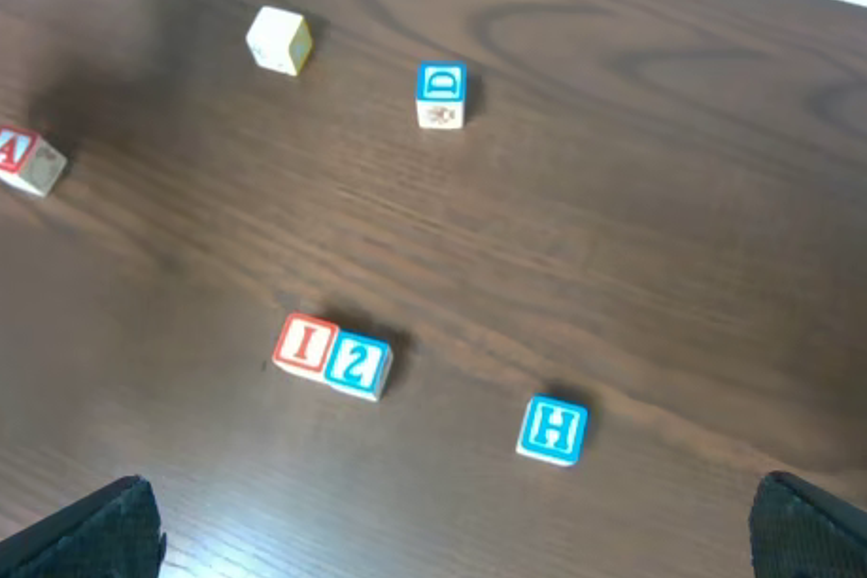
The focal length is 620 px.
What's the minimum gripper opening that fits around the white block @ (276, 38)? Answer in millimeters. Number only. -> 40
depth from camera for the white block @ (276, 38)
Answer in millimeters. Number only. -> 404
